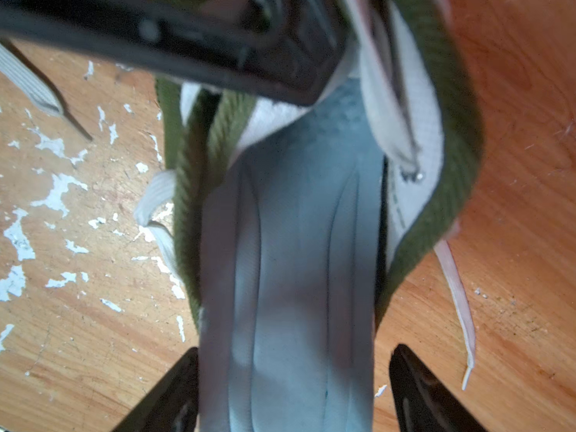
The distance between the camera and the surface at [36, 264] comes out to 171 mm.
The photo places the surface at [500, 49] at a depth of 131 mm.
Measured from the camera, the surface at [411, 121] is 52 mm away.
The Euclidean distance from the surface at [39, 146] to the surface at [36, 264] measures 70 mm.
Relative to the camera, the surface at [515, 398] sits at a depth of 190 mm.
